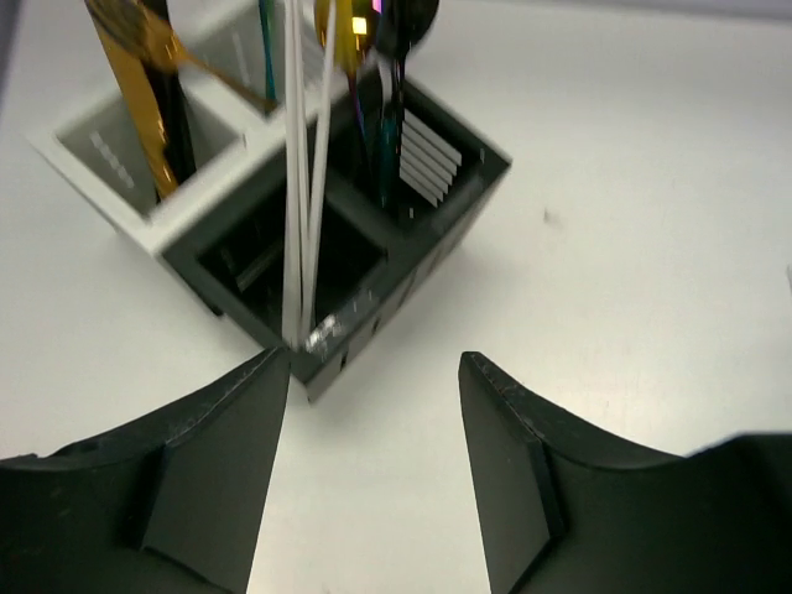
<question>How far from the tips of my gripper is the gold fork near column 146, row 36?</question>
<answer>22.8 cm</answer>
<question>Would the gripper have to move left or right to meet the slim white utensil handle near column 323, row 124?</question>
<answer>left</answer>
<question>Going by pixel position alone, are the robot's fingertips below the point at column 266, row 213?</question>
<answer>yes</answer>
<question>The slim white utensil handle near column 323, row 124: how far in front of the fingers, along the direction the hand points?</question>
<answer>16.3 cm</answer>
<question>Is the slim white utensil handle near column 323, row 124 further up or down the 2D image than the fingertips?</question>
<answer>up</answer>
